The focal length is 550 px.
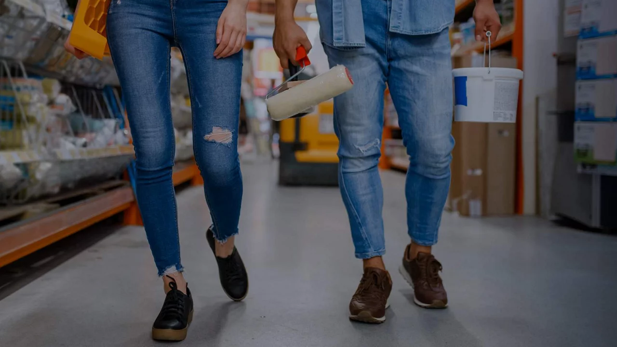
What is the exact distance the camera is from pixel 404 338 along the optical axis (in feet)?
4.12

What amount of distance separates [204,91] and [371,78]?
16.8 inches

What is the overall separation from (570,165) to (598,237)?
0.50 metres

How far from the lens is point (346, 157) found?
144 centimetres

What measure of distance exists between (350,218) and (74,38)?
2.56ft

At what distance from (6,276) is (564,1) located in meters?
3.00

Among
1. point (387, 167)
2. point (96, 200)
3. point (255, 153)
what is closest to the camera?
point (96, 200)

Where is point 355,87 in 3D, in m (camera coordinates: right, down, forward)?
(0.12, -0.22, 1.38)

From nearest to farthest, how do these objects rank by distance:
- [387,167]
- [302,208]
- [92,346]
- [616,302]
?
[92,346] → [616,302] → [302,208] → [387,167]

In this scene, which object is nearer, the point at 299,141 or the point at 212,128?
the point at 212,128

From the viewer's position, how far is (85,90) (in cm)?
290

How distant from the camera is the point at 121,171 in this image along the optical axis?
9.73ft

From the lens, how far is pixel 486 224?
2.89 metres

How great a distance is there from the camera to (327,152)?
15.9ft

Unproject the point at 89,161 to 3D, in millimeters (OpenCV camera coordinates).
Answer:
(-948, -51, 2395)

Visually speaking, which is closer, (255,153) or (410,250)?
(410,250)

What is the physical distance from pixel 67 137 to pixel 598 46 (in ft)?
7.78

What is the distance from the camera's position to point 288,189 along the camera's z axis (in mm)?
4562

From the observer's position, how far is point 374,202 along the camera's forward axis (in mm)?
1446

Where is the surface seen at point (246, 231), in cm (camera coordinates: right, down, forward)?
(-29, 27, 258)

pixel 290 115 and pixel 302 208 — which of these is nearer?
pixel 290 115

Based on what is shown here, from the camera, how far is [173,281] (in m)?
1.31

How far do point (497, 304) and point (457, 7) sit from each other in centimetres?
284
